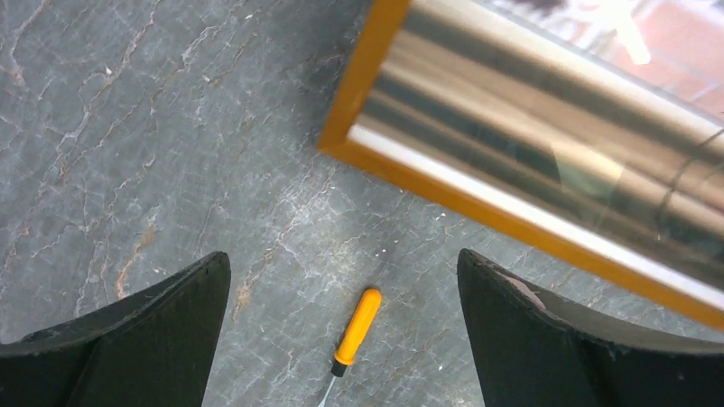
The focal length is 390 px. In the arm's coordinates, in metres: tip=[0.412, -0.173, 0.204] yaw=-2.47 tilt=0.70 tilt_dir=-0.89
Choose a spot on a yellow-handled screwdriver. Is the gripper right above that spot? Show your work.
Yellow-handled screwdriver: pixel (368, 303)
Going straight down, the gripper lands at: (346, 192)
Gap right in the picture ≈ 0.019 m
Gap up in the picture ≈ -0.098 m
Picture right, in the arm's axes = (cos(yaw), sin(yaw)) = (cos(-2.47), sin(-2.47)) = (-0.783, -0.622)
Picture up, in the arm's axes = (-sin(yaw), cos(yaw)) = (0.622, -0.783)
Move = gap right × picture right + gap up × picture up = 0.019 × (-0.783, -0.622) + (-0.098) × (0.622, -0.783) = (-0.076, 0.065) m
Target = tip + move = (0.412, -0.173) + (-0.076, 0.065) = (0.336, -0.108) m
Distance to move = √((-0.076)² + 0.065²) = 0.100 m
Lined up (within 0.02 m)? 0.100 ≥ 0.02, so no
